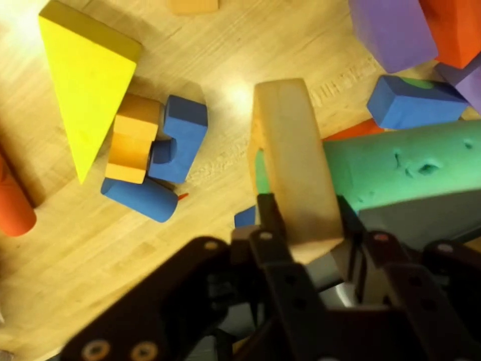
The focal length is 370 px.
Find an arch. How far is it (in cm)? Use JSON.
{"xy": [184, 138], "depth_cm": 33.3}
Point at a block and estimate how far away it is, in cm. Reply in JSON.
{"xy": [294, 135], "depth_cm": 16.9}
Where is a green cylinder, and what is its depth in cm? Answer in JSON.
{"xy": [446, 155], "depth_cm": 17.5}
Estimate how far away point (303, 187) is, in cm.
15.9
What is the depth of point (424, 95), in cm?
33.1
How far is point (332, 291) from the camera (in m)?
2.40
